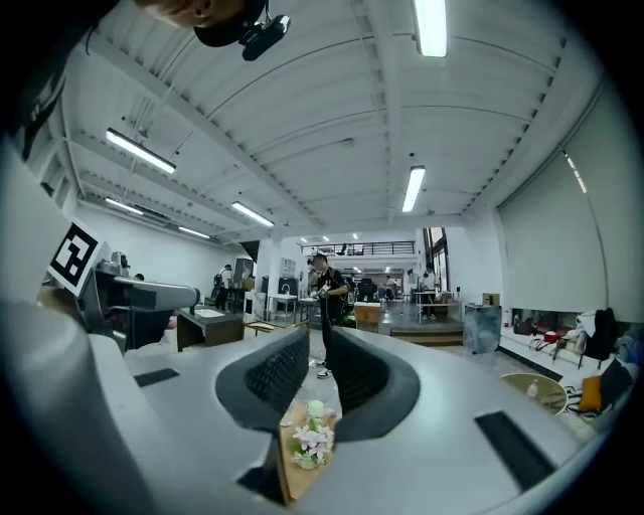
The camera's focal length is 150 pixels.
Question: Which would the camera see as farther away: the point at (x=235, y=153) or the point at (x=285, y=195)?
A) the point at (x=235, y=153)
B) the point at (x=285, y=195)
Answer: B)

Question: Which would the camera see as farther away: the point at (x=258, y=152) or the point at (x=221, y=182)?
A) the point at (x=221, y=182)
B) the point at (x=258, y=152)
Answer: A)

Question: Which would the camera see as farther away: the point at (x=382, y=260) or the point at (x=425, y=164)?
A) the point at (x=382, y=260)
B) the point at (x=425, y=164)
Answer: A)

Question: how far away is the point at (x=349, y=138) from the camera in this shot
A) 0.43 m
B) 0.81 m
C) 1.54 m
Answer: C)

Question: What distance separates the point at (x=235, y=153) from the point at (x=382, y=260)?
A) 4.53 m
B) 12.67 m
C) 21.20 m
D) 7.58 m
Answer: A)

